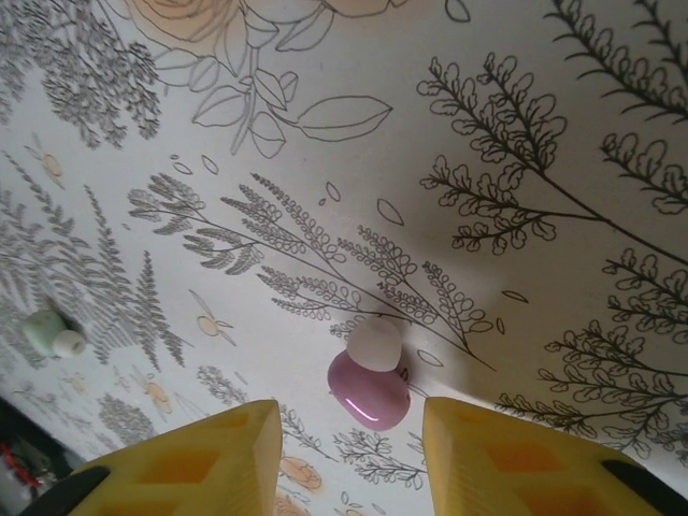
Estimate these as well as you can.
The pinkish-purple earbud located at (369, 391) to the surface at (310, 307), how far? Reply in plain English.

Approximately 2.7 cm.

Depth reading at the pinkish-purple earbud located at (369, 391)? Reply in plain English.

Approximately 9.6 cm.

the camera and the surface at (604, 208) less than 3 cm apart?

no

